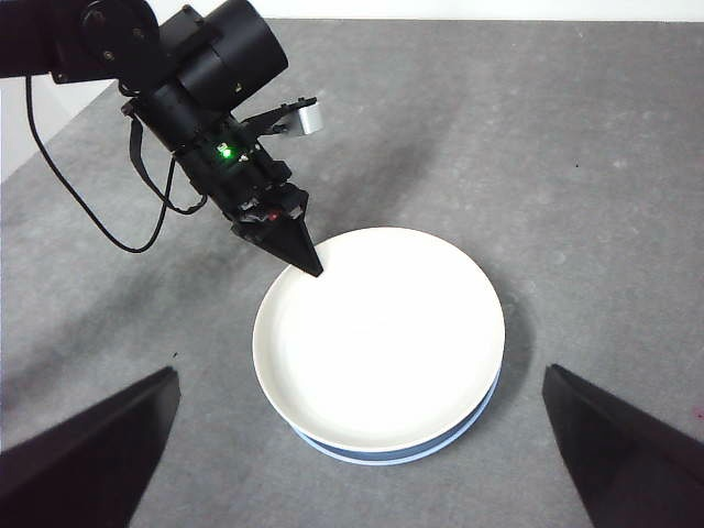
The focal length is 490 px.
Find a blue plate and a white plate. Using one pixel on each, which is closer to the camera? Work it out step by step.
Blue plate: at (374, 451), depth ≈ 35.9 cm
White plate: at (380, 342), depth ≈ 42.8 cm
Comparison: 35.9 < 42.8
Closer: blue plate
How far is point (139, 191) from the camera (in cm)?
66.5
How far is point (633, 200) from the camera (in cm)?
48.6
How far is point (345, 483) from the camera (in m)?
0.382
